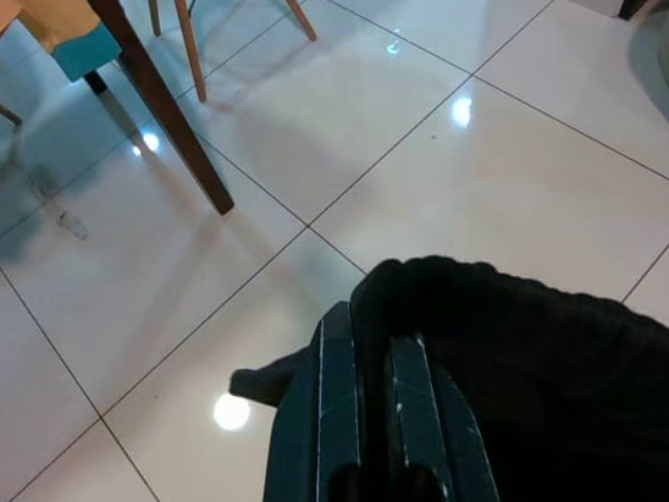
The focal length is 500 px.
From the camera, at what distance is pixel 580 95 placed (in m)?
1.021

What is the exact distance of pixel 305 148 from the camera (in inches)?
42.26

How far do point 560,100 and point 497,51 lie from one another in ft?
0.620

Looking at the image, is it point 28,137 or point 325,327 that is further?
point 28,137

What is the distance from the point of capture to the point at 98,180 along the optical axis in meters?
1.119

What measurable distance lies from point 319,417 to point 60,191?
1.231m

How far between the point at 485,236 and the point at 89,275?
792mm

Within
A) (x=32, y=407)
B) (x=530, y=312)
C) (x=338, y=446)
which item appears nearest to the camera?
(x=338, y=446)

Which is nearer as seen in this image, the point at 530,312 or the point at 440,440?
the point at 440,440

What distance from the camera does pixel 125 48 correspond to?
67.3cm

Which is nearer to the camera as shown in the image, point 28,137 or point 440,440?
point 440,440

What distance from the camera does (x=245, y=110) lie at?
114.3cm

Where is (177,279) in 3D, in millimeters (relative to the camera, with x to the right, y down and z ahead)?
(-310, 56, 982)

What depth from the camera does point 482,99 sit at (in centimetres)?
105.7

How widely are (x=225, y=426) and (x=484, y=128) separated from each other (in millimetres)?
766

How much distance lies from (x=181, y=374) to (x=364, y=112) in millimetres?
658

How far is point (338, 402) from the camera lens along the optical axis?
0.073 m

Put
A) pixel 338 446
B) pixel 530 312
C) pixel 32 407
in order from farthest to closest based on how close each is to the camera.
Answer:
pixel 32 407 → pixel 530 312 → pixel 338 446

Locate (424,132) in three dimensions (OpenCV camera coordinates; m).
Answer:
(0.189, -0.249, 1.046)

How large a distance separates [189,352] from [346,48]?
0.783 meters

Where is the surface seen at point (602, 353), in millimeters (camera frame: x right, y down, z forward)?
(58, 22, 106)

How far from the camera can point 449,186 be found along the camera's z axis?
0.984 meters

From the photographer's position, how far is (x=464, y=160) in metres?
1.003
